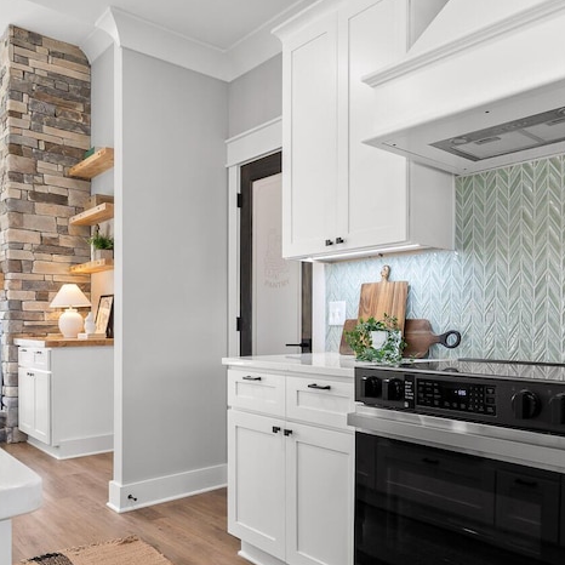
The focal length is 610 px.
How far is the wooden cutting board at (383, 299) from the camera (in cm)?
281.4
